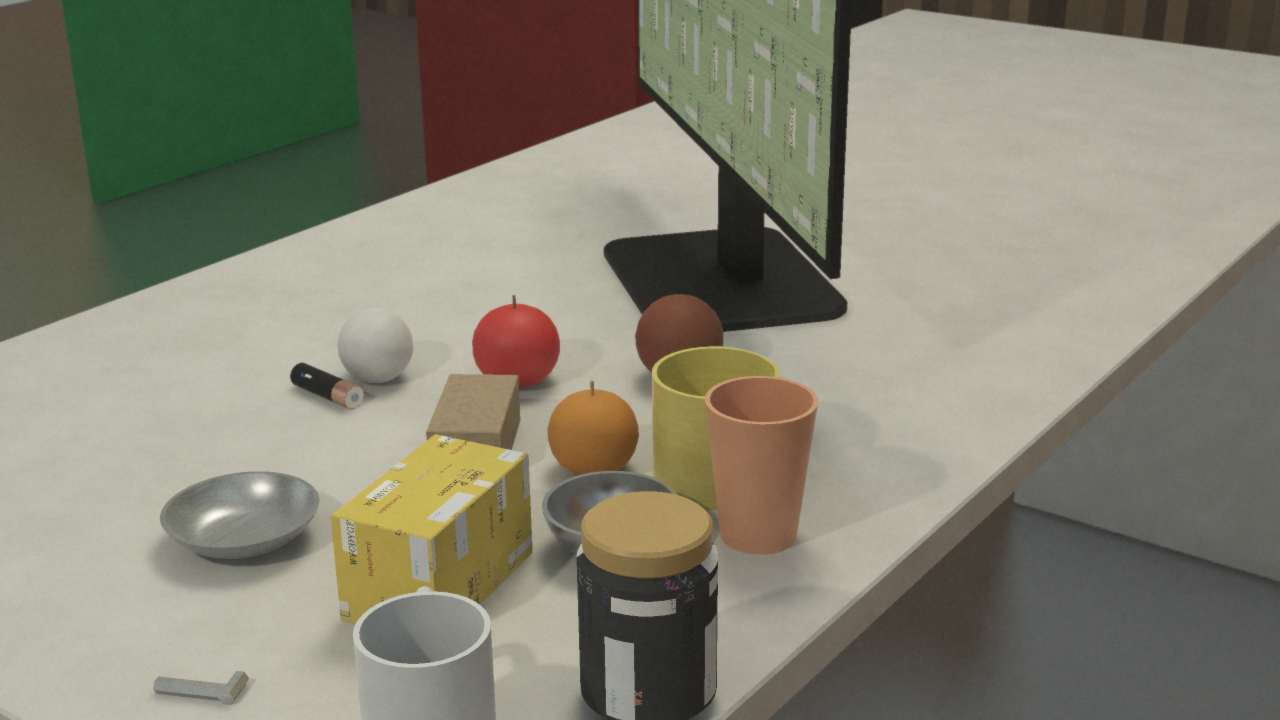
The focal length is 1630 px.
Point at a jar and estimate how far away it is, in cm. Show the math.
Location: (647, 607)
Edge pixels: (578, 605), (717, 605)
Span in pixels = 717 − 578 = 139 px
Real span ≈ 7.0 cm
Depth = focal length × real span ÷ span in pixels = 1630 × 7.0 ÷ 139 = 82.1 cm
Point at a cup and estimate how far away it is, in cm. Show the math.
Location: (760, 459)
Edge pixels: (761, 376), (761, 554)
Span in pixels = 554 − 376 = 178 px
Real span ≈ 11.0 cm
Depth = focal length × real span ÷ span in pixels = 1630 × 11.0 ÷ 178 = 100.7 cm
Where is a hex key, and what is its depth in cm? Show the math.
Location: (202, 688)
Edge pixels: (155, 692), (242, 687)
Span in pixels = √((242 − 155)² + (692 − 687)²) = 87 px
Real span ≈ 4.8 cm
Depth = focal length × real span ÷ span in pixels = 1630 × 4.8 ÷ 87 = 89.9 cm
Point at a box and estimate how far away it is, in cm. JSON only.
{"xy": [434, 526], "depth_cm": 89.6}
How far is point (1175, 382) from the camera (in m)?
2.102
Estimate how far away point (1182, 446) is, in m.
2.126
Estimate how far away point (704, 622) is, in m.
0.824
